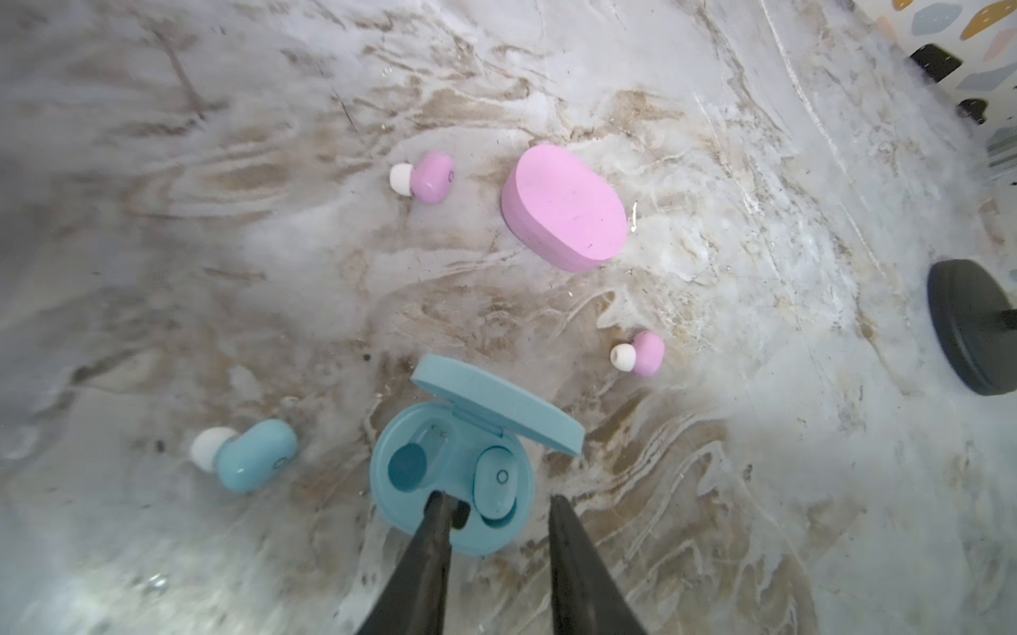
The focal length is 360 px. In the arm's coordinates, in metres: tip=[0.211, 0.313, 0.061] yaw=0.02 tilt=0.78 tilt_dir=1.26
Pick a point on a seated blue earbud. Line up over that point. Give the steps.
Seated blue earbud: at (496, 480)
Where the gripper would land: (469, 494)
Error right in the image ≈ 0.010 m
Error up in the image ≈ 0.004 m
Image right, in the arm's axes = (cos(yaw), sin(yaw)) = (cos(0.02), sin(0.02)) = (1.000, 0.020)
Image up, in the arm's axes = (-sin(yaw), cos(yaw)) = (-0.020, 1.000)
Move = error right * image right + error up * image up = 0.010 * (1.000, 0.020) + 0.004 * (-0.020, 1.000) = (0.010, 0.004) m
Goal = tip + move = (0.211, 0.313) + (0.010, 0.004) = (0.221, 0.317) m
Distance to move = sqrt(0.010^2 + 0.004^2) = 0.011 m
Lined up already (within 0.02 m)? 0.011 < 0.02, so yes
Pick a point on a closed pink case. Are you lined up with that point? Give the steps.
Closed pink case: at (567, 209)
Where the gripper would land: (469, 494)
Error right in the image ≈ 0.039 m
Error up in the image ≈ 0.104 m
Image right, in the arm's axes = (cos(yaw), sin(yaw)) = (cos(0.02), sin(0.02)) = (1.000, 0.020)
Image up, in the arm's axes = (-sin(yaw), cos(yaw)) = (-0.020, 1.000)
Move = error right * image right + error up * image up = 0.039 * (1.000, 0.020) + 0.104 * (-0.020, 1.000) = (0.037, 0.105) m
Goal = tip + move = (0.211, 0.313) + (0.037, 0.105) = (0.248, 0.418) m
Distance to move = sqrt(0.037^2 + 0.105^2) = 0.111 m
Lined up (within 0.02 m)? 0.111 >= 0.02, so no
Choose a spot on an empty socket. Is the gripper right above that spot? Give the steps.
Empty socket: at (407, 467)
Where the gripper would land: (469, 494)
Error right in the image ≈ -0.021 m
Error up in the image ≈ 0.008 m
Image right, in the arm's axes = (cos(yaw), sin(yaw)) = (cos(0.02), sin(0.02)) = (1.000, 0.020)
Image up, in the arm's axes = (-sin(yaw), cos(yaw)) = (-0.020, 1.000)
Move = error right * image right + error up * image up = -0.021 * (1.000, 0.020) + 0.008 * (-0.020, 1.000) = (-0.021, 0.008) m
Goal = tip + move = (0.211, 0.313) + (-0.021, 0.008) = (0.190, 0.321) m
Distance to move = sqrt((-0.021)^2 + 0.008^2) = 0.022 m
Lined up (within 0.02 m)? 0.022 >= 0.02, so no
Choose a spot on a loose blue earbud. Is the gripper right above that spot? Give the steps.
Loose blue earbud: at (256, 454)
Where the gripper would land: (469, 494)
Error right in the image ≈ -0.065 m
Error up in the image ≈ 0.014 m
Image right, in the arm's axes = (cos(yaw), sin(yaw)) = (cos(0.02), sin(0.02)) = (1.000, 0.020)
Image up, in the arm's axes = (-sin(yaw), cos(yaw)) = (-0.020, 1.000)
Move = error right * image right + error up * image up = -0.065 * (1.000, 0.020) + 0.014 * (-0.020, 1.000) = (-0.065, 0.013) m
Goal = tip + move = (0.211, 0.313) + (-0.065, 0.013) = (0.146, 0.326) m
Distance to move = sqrt((-0.065)^2 + 0.013^2) = 0.066 m
Lined up (within 0.02 m)? 0.066 >= 0.02, so no
